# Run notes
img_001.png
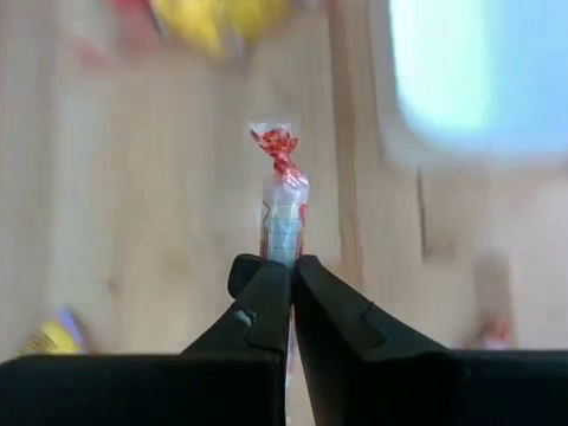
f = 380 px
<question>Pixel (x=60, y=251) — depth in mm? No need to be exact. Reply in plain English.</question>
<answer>I'd estimate 232 mm.</answer>
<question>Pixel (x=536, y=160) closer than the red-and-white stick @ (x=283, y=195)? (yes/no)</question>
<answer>no</answer>
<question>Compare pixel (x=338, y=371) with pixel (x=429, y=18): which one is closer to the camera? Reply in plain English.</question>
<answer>That would be pixel (x=338, y=371).</answer>
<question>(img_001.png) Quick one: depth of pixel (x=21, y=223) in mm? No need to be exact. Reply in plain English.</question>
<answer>I'd say 236 mm.</answer>
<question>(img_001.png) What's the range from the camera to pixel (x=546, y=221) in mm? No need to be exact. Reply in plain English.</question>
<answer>Somewhere near 211 mm.</answer>
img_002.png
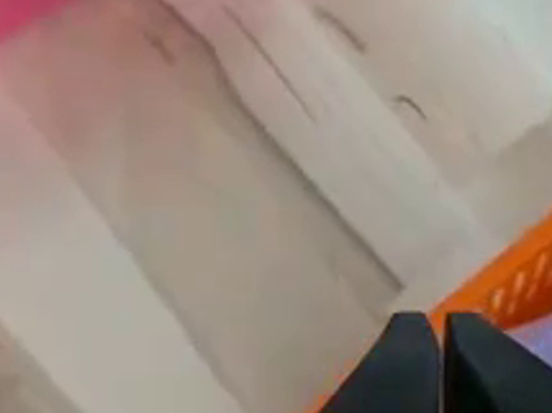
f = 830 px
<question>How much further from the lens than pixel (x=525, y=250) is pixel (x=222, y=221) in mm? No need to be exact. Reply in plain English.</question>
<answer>69 mm, approximately.</answer>
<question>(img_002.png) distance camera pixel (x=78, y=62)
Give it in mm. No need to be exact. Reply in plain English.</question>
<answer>Estimated at 269 mm.</answer>
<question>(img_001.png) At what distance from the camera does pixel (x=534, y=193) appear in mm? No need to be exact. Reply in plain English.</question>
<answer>214 mm.</answer>
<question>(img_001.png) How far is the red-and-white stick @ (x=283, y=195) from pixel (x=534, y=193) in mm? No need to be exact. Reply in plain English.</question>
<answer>roughly 176 mm</answer>
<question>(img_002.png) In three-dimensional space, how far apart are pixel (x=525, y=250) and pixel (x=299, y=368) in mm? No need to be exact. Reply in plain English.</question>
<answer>roughly 81 mm</answer>
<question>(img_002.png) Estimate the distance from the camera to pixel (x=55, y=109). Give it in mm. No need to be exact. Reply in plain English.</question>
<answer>It's about 265 mm away.</answer>
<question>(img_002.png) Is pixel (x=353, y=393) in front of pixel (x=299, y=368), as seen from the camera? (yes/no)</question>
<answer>yes</answer>
